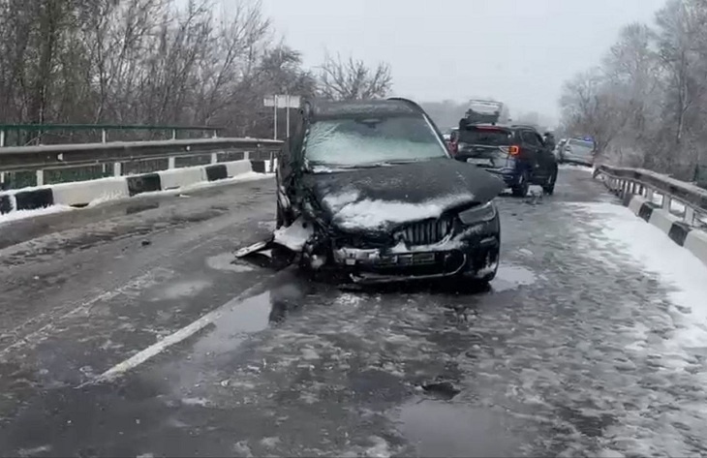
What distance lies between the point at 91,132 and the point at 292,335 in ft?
39.3

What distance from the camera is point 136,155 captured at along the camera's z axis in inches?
664

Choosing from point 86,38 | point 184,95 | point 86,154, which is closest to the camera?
point 86,154

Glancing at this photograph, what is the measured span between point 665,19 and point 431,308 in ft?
250

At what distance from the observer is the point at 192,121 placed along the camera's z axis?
129 feet

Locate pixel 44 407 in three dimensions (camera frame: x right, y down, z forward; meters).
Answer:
(-1.73, 1.00, 4.38)

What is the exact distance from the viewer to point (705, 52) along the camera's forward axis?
6050 centimetres

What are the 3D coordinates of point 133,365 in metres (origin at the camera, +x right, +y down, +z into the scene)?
(-1.43, 0.89, 5.10)

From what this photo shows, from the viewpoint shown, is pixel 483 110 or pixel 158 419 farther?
pixel 483 110

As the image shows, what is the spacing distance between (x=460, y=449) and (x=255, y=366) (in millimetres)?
1728

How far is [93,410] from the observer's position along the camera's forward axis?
4336 mm

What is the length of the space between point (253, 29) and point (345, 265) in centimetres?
3751

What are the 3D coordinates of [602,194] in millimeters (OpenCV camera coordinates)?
(7027, -982, 22062)

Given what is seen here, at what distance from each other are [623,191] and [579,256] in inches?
453

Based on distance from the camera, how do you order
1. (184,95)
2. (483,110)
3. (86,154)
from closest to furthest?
1. (86,154)
2. (184,95)
3. (483,110)

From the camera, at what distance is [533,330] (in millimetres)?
6234

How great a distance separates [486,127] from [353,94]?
4116cm

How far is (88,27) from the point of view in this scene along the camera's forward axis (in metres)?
25.9

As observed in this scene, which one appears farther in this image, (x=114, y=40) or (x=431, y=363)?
(x=114, y=40)

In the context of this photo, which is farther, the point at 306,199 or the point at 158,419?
the point at 306,199

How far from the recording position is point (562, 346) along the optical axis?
19.1 ft

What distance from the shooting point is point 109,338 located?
5715mm

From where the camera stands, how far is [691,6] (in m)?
64.7
